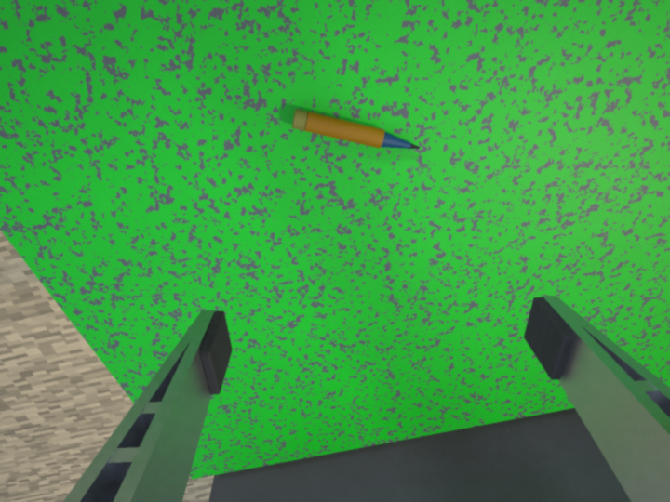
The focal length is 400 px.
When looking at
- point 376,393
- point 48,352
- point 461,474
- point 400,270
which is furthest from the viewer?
point 48,352

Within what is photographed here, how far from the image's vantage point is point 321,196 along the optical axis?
362 mm

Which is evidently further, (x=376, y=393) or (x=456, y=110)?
(x=376, y=393)

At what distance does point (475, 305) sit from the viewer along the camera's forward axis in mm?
436

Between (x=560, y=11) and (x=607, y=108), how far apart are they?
0.091m

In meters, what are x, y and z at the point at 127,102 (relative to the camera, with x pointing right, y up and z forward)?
(-0.161, 0.115, 0.313)

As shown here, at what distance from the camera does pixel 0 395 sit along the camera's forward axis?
55.85 inches

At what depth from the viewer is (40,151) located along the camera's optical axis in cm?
33.0

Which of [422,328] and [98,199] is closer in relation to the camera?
[98,199]

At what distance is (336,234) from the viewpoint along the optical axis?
0.383 m

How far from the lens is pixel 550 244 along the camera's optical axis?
400 mm

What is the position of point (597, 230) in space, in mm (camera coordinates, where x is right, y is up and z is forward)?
(257, 20, 394)

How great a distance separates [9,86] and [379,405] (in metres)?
0.488

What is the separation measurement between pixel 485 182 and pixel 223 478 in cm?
61.3

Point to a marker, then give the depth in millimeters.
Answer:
[347,130], 318 millimeters

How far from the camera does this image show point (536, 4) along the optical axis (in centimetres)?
29.2

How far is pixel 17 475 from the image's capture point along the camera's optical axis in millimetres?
1664

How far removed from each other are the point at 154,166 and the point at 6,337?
1.347m
